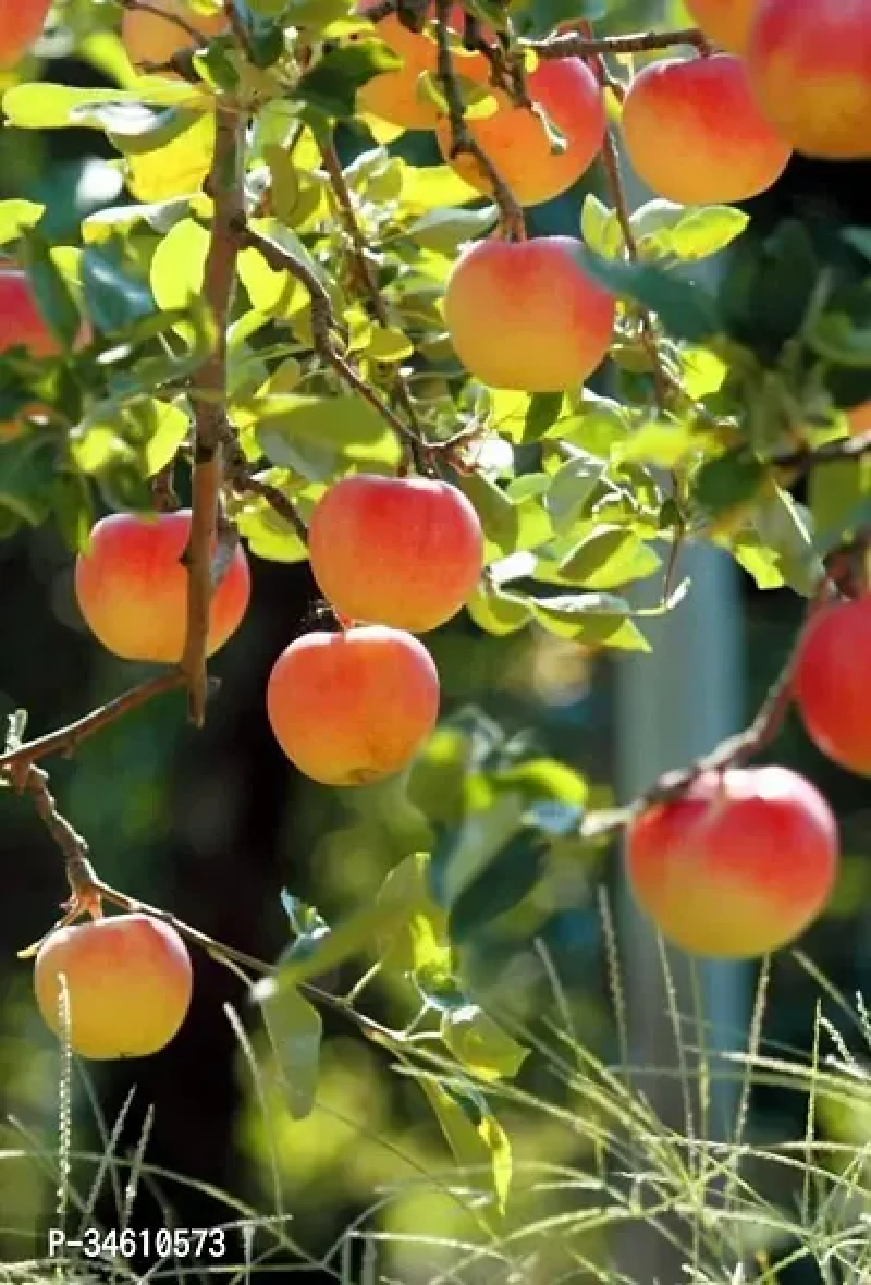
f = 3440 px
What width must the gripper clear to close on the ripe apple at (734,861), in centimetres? 7.6 centimetres
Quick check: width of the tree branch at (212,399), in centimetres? 1.4 centimetres
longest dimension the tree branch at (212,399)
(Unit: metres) 0.276 metres
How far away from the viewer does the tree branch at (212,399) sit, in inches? 56.6 inches
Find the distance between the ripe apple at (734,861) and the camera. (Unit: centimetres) 122.5 centimetres
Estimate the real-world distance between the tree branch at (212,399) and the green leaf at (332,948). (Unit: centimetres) 34.8 centimetres
